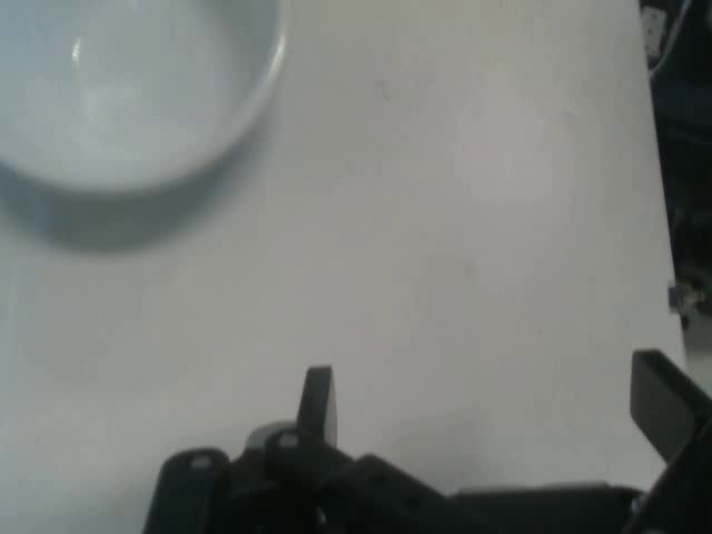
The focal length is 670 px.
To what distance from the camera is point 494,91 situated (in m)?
0.329

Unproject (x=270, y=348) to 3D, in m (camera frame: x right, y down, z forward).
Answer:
(-0.040, 0.039, 0.317)

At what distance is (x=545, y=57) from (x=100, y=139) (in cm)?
21.7

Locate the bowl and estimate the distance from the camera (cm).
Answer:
[122, 88], 32.2 cm

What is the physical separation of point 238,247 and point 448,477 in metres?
0.146

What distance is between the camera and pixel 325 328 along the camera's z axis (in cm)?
31.7

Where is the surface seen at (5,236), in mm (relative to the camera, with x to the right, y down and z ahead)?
(-166, -14, 321)

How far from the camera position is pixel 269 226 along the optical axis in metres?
0.322

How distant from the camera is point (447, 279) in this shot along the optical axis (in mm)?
320

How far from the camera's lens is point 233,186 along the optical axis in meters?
0.324

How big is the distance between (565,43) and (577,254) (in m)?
0.104

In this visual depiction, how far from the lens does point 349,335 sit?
317 millimetres

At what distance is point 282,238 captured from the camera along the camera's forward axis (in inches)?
12.66

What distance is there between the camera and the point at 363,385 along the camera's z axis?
31.5 cm

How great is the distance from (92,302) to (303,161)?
0.119 meters
